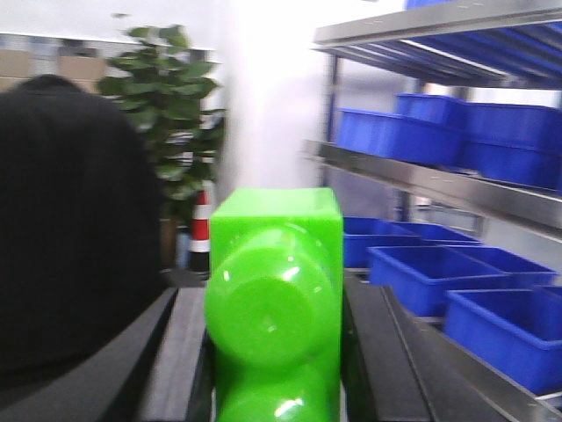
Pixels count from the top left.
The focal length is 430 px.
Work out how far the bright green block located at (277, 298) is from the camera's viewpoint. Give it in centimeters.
Its depth is about 8.1 centimeters.
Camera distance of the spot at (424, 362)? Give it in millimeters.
Approximately 74 millimeters.
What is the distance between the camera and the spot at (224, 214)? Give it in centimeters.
That's 9.4 centimeters.
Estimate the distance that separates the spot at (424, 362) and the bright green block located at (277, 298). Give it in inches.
1.1 inches
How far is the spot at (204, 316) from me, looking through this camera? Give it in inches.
The depth is 3.7 inches.
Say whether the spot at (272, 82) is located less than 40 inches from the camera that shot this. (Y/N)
N
